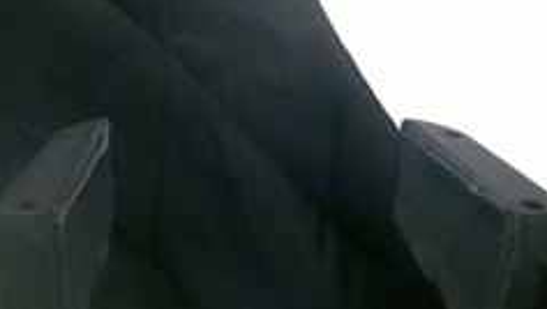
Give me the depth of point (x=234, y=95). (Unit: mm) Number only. 186
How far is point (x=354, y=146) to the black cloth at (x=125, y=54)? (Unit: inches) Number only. 3.7
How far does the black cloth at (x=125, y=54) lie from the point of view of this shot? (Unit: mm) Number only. 193
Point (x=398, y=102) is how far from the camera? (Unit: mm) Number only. 176
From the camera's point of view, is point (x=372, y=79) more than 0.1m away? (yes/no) yes
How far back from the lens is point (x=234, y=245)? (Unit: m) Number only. 0.163
